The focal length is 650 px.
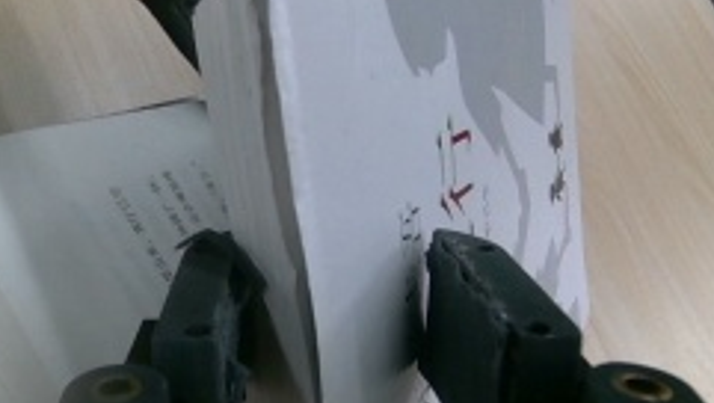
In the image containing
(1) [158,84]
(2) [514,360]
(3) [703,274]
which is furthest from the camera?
(3) [703,274]

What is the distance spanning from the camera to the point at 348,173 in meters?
0.090

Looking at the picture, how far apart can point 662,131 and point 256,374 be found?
0.352 m

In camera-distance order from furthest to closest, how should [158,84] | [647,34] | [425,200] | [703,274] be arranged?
[647,34] > [703,274] > [158,84] > [425,200]

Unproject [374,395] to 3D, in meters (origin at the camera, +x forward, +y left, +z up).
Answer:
(0.096, -0.003, -0.029)

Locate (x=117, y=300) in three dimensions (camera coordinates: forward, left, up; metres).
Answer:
(0.149, 0.058, -0.024)

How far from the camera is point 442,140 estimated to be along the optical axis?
12.8cm

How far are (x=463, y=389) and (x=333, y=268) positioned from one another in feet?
0.079

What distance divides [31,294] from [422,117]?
97mm

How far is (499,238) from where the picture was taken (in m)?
0.169

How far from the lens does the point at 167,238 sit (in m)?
0.164

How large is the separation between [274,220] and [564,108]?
14.9cm

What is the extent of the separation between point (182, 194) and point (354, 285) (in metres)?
0.095

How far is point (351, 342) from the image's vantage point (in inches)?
3.60

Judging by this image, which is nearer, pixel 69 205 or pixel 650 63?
pixel 69 205

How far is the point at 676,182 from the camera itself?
0.379m

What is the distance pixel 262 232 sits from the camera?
0.090 meters

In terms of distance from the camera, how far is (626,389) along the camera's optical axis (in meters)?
0.072

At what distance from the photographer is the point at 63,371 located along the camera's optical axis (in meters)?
0.131

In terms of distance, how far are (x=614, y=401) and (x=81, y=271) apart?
123 millimetres

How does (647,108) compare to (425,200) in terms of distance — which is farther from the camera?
(647,108)

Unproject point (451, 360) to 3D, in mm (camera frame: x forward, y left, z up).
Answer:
(92, -13, -23)

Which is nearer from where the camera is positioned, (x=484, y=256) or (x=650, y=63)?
(x=484, y=256)
